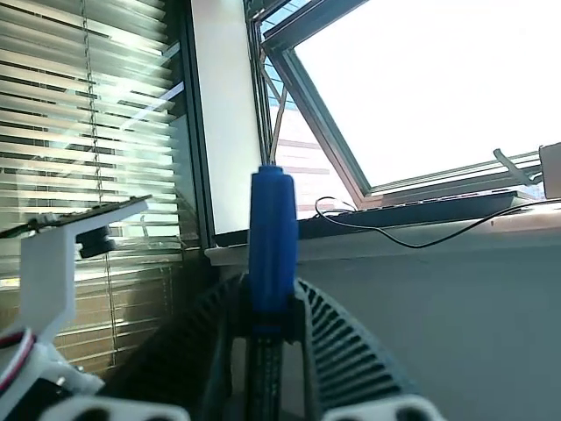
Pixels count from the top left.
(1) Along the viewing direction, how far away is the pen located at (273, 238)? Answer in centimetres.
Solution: I'd say 11.4 centimetres.
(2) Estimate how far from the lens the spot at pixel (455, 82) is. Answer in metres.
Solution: I'd estimate 0.740 metres.
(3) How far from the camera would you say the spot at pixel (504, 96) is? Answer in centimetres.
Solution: Its depth is about 70.4 centimetres.
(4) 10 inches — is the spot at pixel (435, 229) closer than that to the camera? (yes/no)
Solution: No
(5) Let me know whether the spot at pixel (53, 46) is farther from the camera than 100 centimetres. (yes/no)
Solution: No
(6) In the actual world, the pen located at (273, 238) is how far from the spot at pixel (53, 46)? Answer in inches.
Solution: I get 28.5 inches.
